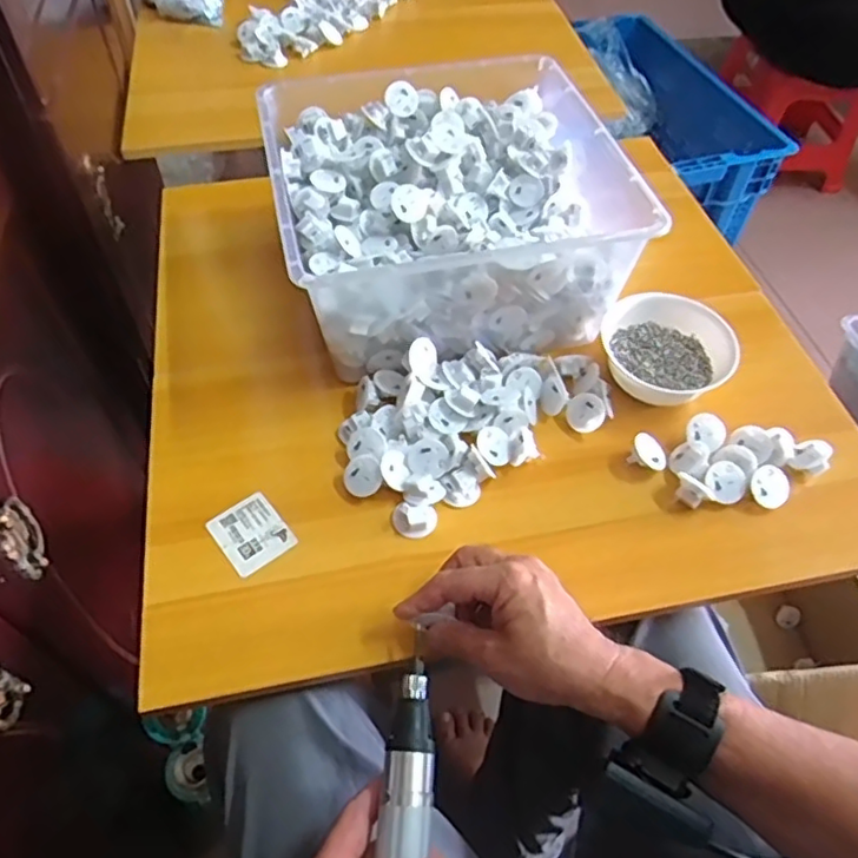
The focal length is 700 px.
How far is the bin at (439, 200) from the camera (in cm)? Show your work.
Endpoints: (288, 272), (668, 212)
Real size ≈ 37.4 cm
Apparent size = √((668 − 288)² + (272 − 212)²) = 385 px
Distance from the camera = focal length × real size ÷ apparent size = 700 × 37.4 ÷ 385 = 68.0 cm
